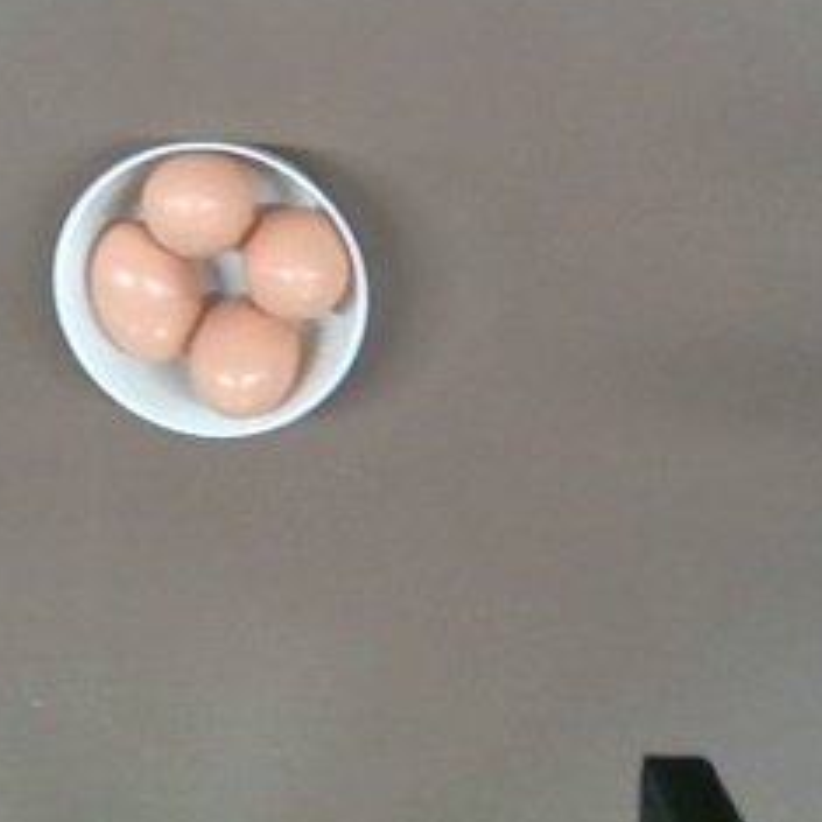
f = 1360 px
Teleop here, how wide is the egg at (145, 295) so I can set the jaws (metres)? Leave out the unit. 0.048
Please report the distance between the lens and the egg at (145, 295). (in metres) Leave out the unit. 0.517
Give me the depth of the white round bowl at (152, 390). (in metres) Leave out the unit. 0.538
